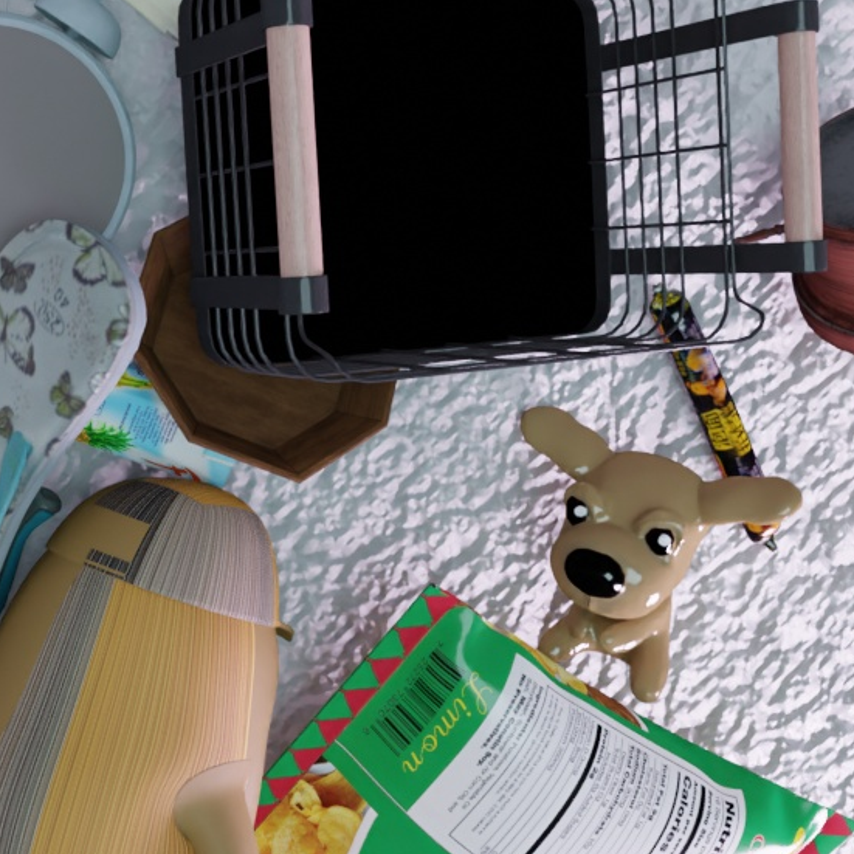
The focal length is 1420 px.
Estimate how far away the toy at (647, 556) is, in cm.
66.7
